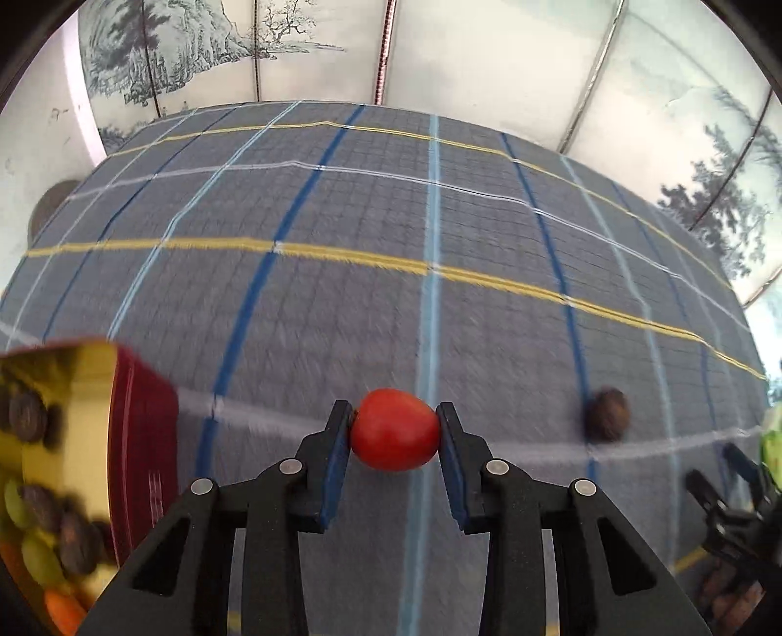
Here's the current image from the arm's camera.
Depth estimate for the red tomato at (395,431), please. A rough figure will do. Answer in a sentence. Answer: I'd say 94 millimetres.
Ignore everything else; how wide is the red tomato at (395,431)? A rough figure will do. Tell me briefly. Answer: Best guess: 30 millimetres.
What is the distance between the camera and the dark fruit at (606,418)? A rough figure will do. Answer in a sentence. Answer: The camera is 131 millimetres from the dark fruit at (606,418).
